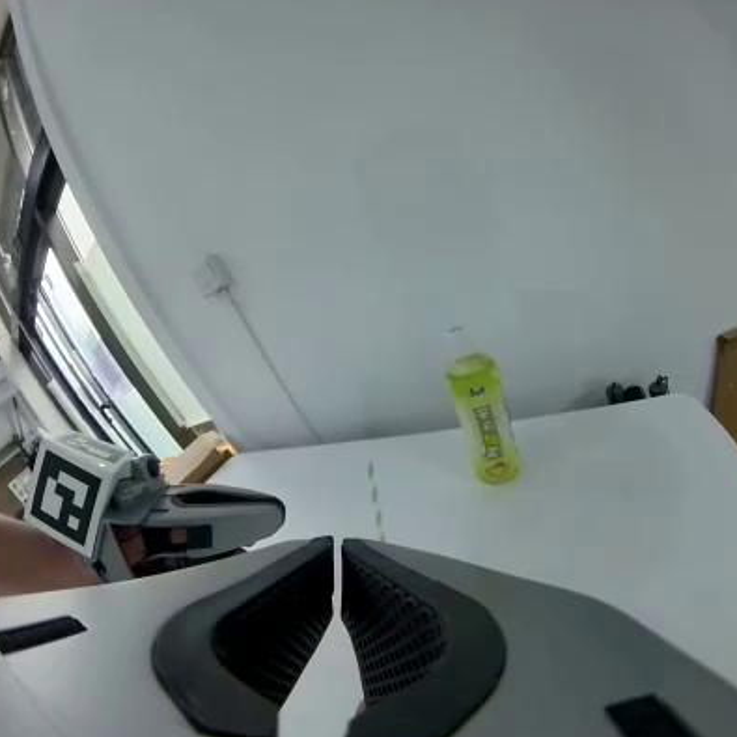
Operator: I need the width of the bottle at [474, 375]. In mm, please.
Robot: 53
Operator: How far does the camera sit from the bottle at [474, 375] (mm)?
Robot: 287
